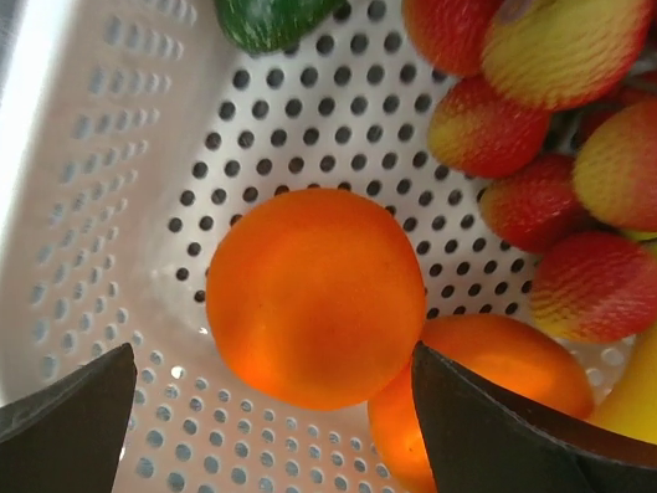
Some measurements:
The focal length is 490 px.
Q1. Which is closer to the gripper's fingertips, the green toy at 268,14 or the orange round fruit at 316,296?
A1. orange round fruit

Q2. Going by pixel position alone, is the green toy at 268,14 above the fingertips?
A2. yes

